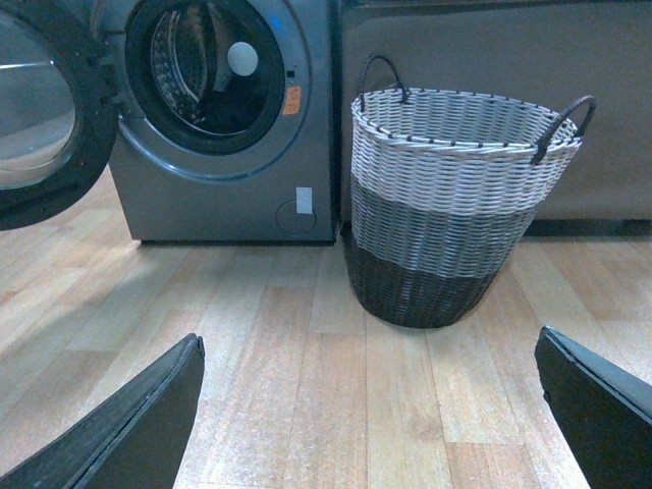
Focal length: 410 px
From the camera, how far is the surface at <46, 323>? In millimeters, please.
Around 944 millimeters.

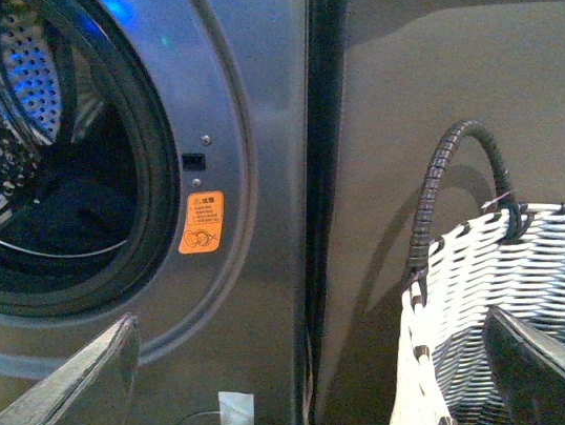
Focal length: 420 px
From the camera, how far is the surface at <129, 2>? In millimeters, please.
Around 272 millimeters.

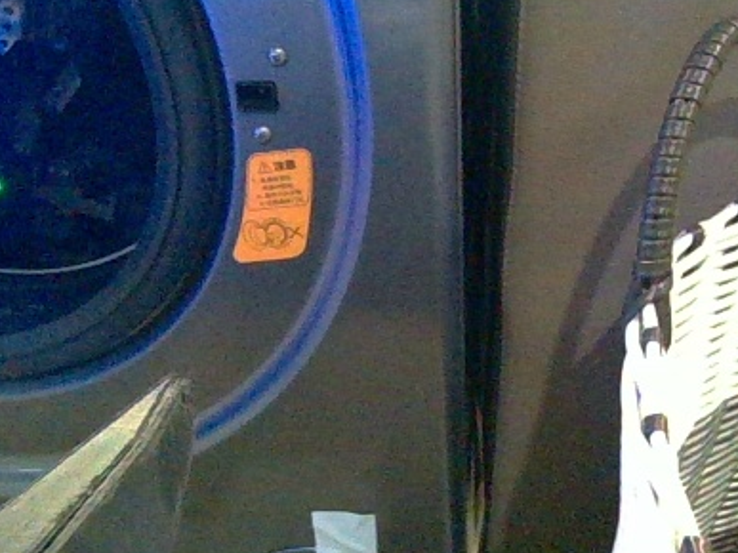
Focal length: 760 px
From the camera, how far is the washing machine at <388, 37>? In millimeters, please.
Around 302 millimeters.

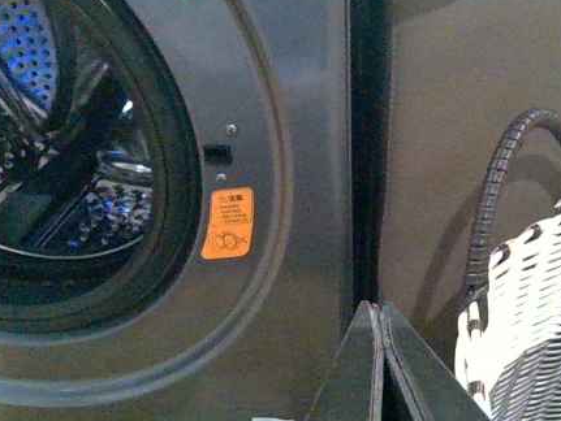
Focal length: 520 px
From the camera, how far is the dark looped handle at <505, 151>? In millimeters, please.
Around 254 millimeters.

